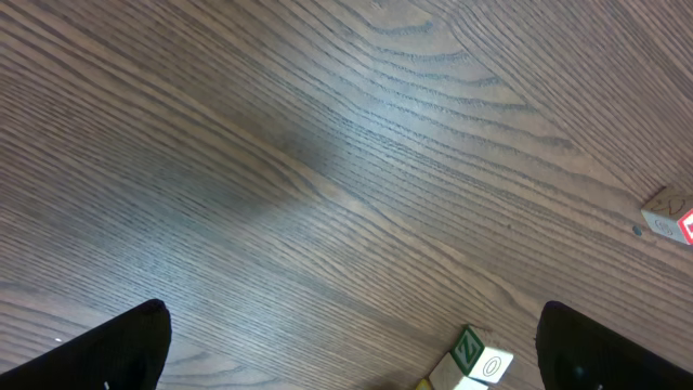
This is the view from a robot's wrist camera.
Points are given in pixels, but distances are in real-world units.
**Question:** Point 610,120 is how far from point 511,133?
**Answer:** 3.3 inches.

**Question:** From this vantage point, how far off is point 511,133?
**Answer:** 10.2 inches.

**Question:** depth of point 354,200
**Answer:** 9.9 inches.

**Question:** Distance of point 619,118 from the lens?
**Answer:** 10.7 inches.

